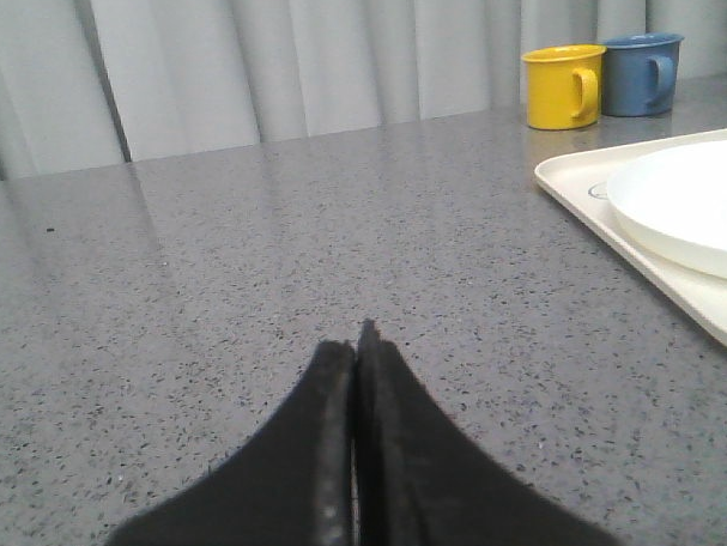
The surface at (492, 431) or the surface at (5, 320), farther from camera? the surface at (5, 320)
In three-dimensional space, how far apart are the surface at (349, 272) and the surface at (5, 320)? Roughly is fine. approx. 205 mm
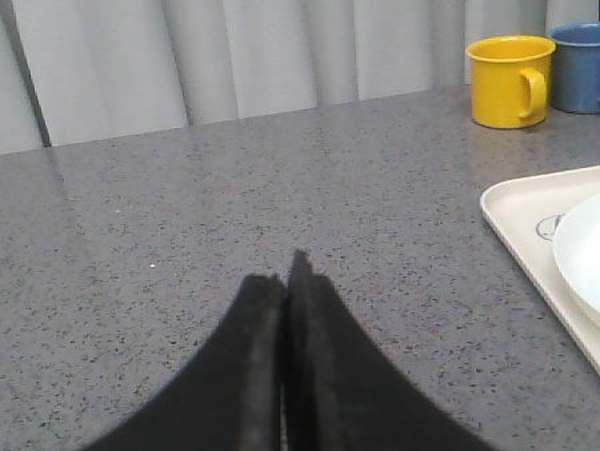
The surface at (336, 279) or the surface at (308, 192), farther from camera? the surface at (308, 192)
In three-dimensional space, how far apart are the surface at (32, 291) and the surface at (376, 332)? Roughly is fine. approx. 242 mm
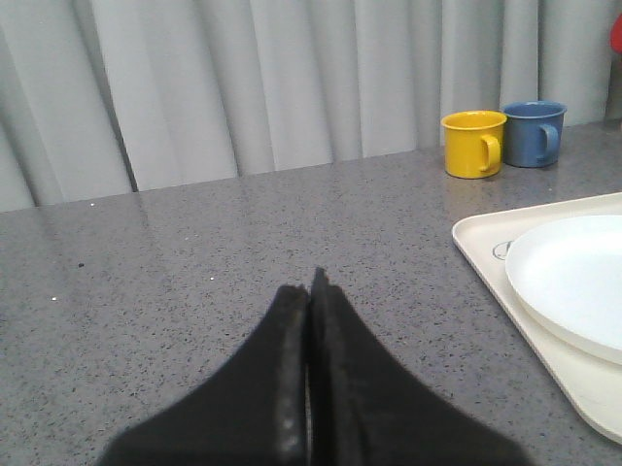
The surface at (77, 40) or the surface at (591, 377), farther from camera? the surface at (77, 40)
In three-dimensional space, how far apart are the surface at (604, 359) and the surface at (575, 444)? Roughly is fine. approx. 71 mm
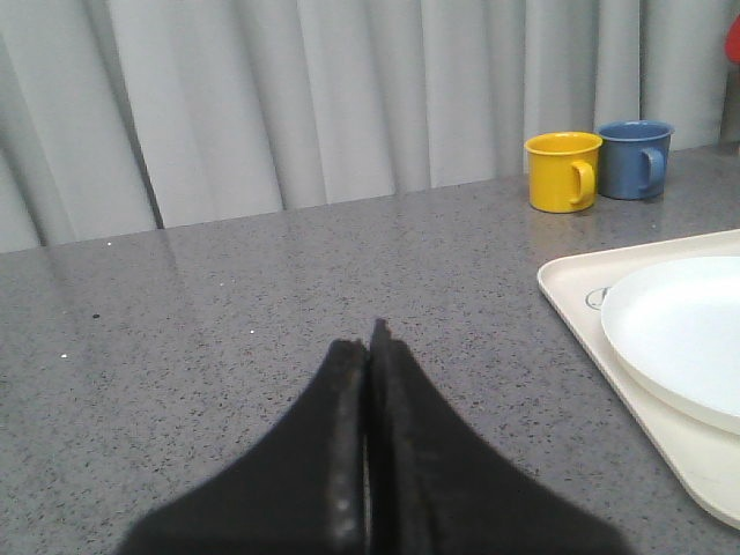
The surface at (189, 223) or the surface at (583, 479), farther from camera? the surface at (189, 223)
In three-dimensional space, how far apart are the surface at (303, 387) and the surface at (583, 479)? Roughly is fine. approx. 182 mm
